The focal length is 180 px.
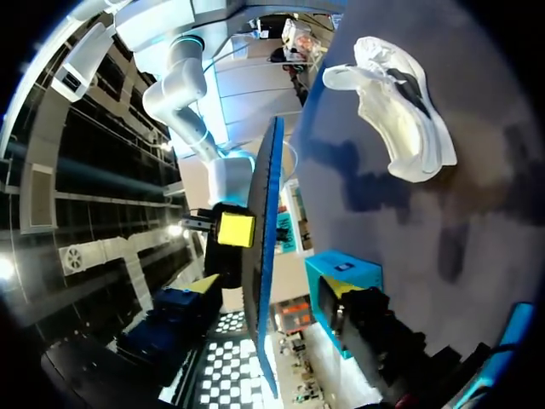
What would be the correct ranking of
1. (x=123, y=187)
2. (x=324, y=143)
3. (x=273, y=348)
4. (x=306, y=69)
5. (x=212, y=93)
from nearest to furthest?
1. (x=324, y=143)
2. (x=212, y=93)
3. (x=306, y=69)
4. (x=123, y=187)
5. (x=273, y=348)

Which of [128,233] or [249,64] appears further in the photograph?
[128,233]

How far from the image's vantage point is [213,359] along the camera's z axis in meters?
4.621

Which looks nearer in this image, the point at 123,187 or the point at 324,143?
the point at 324,143

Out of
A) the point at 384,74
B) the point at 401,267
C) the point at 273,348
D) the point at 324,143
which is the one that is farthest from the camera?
the point at 273,348

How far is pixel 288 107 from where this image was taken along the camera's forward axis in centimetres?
226.4

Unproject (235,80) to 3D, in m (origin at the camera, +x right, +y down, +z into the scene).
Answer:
(-0.522, -1.884, 2.126)

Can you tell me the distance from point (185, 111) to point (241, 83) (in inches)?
90.64

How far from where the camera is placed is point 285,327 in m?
3.598

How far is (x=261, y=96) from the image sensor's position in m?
2.201

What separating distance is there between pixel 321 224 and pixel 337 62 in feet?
2.294

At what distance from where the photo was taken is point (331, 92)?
45.1 centimetres

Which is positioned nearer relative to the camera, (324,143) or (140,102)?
(324,143)

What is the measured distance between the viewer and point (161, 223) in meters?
5.128

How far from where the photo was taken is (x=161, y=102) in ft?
1.168

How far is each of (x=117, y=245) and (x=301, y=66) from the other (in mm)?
5083

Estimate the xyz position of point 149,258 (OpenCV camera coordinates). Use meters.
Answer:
(-3.479, 1.428, 4.168)

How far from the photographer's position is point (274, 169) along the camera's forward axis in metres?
0.085

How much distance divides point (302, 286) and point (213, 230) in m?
2.721

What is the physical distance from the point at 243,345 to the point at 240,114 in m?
6.731

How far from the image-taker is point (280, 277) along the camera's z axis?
8.292 ft

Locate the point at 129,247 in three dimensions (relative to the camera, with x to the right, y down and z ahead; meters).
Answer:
(-3.581, 0.979, 3.430)

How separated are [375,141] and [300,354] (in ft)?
23.206
